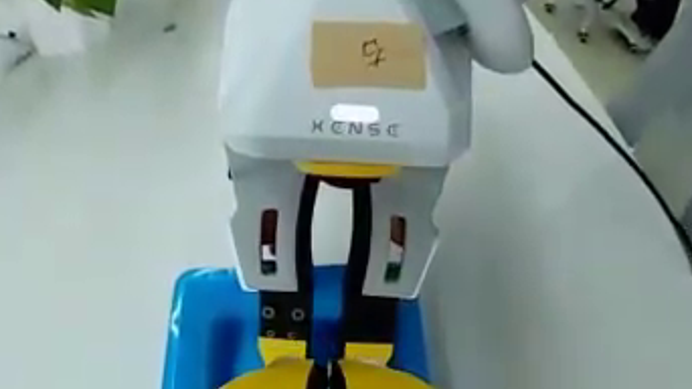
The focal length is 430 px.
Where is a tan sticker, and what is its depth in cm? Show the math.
Pixel: (351, 53)
Edges: (310, 54), (425, 56)
Size in pixels = √((425 - 310)² + (56 - 54)²) = 115 px
Actual size ≈ 2.6 cm
Depth = focal length · actual size / size in pixels = 430 · 2.6 / 115 = 9.7 cm
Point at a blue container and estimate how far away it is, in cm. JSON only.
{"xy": [213, 349], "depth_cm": 22.6}
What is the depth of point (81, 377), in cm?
21.5
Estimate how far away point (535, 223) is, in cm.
28.6
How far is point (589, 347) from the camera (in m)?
0.217
